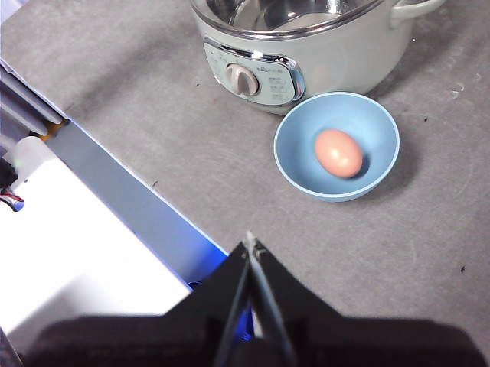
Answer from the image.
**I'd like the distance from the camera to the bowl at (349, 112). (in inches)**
about 14.6 inches

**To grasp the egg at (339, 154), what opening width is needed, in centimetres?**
about 5.8 centimetres

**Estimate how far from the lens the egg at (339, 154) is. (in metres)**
about 0.351 metres

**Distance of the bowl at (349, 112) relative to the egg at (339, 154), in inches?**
about 2.1 inches

